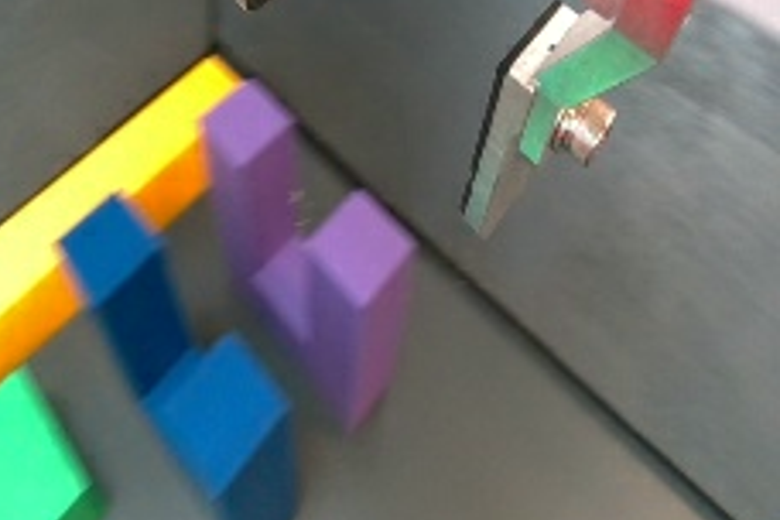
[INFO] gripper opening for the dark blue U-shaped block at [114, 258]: 2.8 cm
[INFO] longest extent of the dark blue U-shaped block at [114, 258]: 6.8 cm
